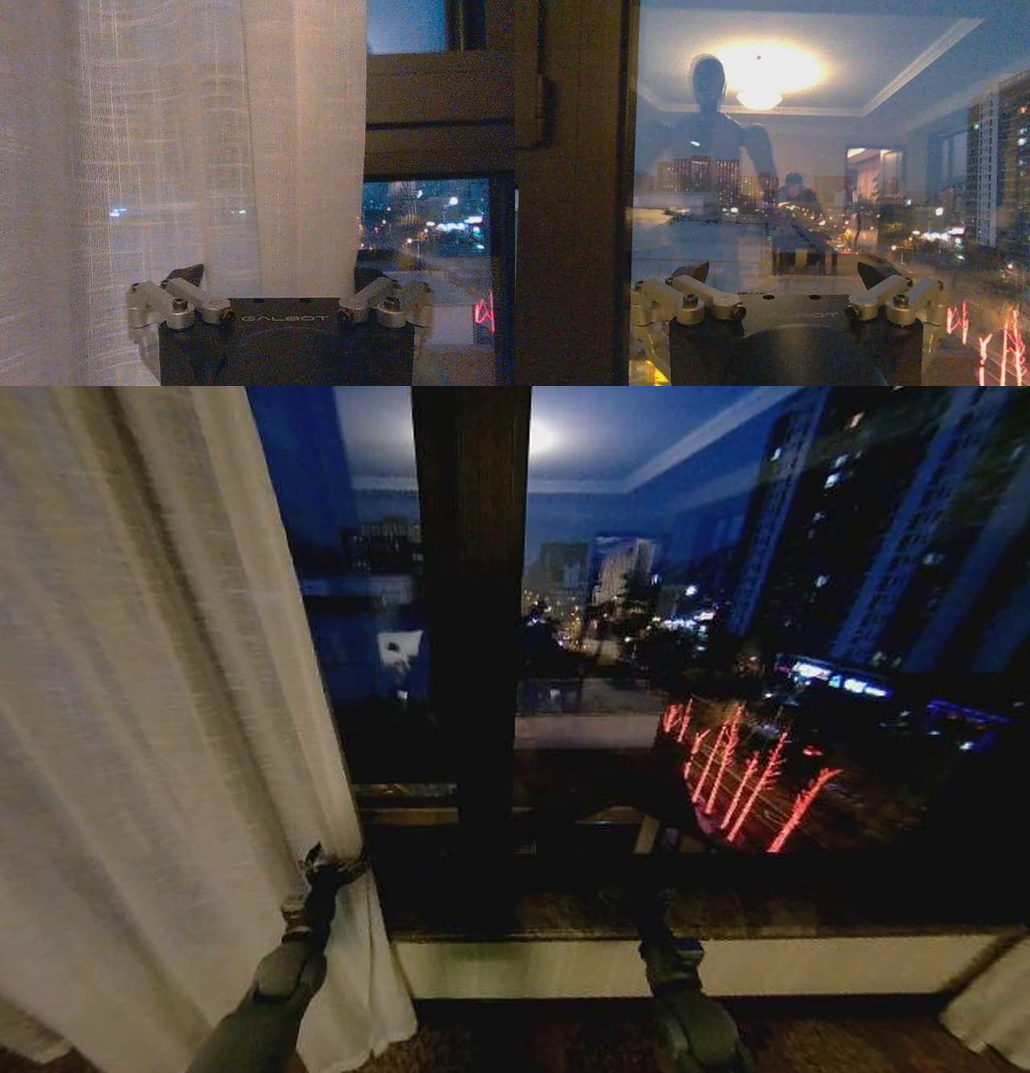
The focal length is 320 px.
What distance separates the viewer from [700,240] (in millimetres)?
514
